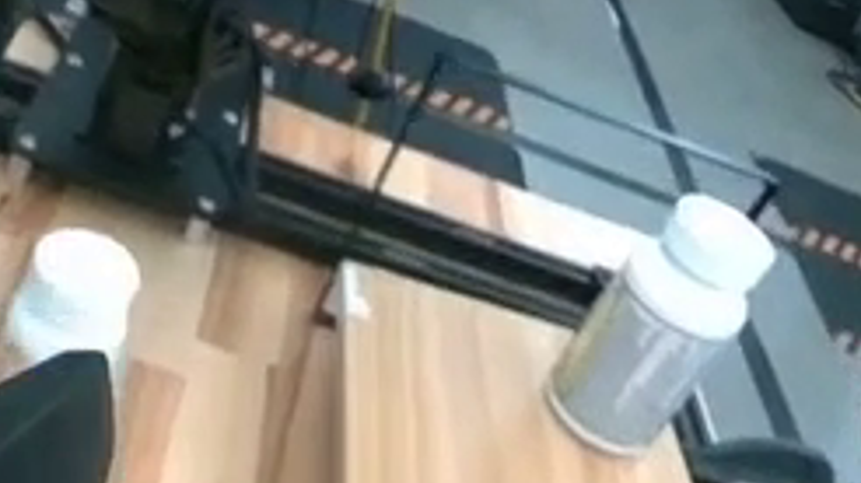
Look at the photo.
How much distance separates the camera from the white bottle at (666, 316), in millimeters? In camera coordinates, the white bottle at (666, 316) has a depth of 549 mm.
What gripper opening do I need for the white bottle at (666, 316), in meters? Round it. The estimated width of the white bottle at (666, 316) is 0.06 m.
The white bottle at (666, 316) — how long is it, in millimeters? Based on the photo, the length of the white bottle at (666, 316) is estimated at 141 mm.
